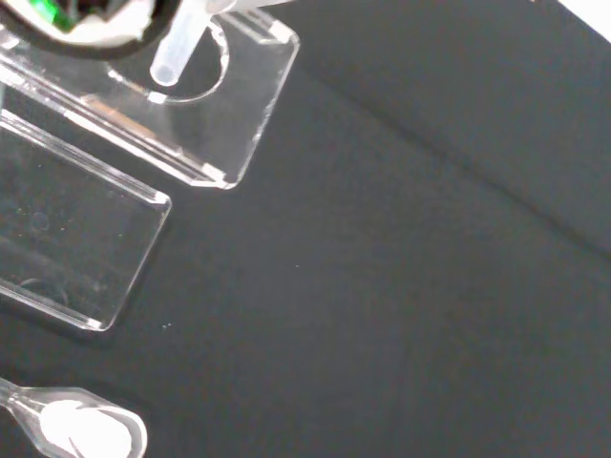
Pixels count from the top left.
Tell me the distance between the camera and the stand near (x=251, y=107).
A) 0.05 meters
B) 0.22 meters
C) 0.10 meters
B) 0.22 meters
How far away from the viewer does the spot at pixel (x=218, y=360) sit?
A) 1.64 meters
B) 1.01 meters
C) 0.38 meters
D) 0.62 meters
C) 0.38 meters
I want to know how far the spot at pixel (x=322, y=146) is from the camera.
A) 0.22 meters
B) 0.48 meters
B) 0.48 meters
